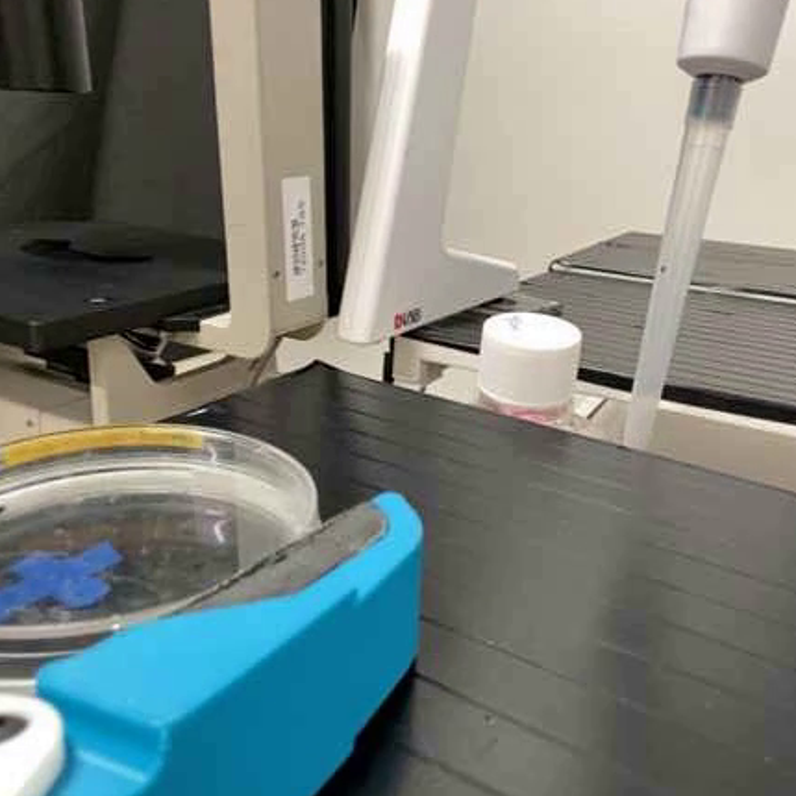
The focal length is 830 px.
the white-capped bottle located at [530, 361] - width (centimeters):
4.0
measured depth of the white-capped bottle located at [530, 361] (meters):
0.326
